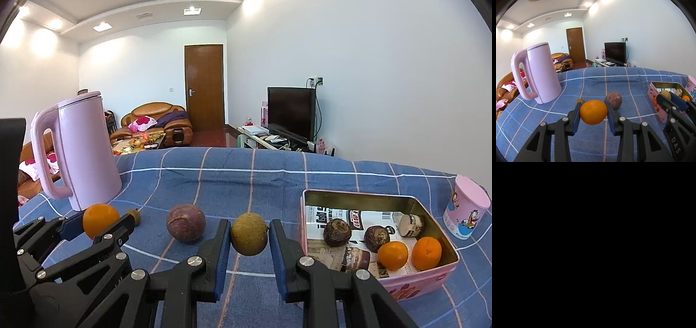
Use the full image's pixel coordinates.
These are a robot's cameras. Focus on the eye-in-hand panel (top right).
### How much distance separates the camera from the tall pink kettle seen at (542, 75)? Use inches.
8.4 in

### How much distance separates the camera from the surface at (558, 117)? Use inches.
7.3 in

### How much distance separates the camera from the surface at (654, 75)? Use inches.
10.3 in

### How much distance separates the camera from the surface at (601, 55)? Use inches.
99.7 in

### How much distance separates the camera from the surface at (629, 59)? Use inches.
57.3 in

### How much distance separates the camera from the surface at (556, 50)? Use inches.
134.2 in

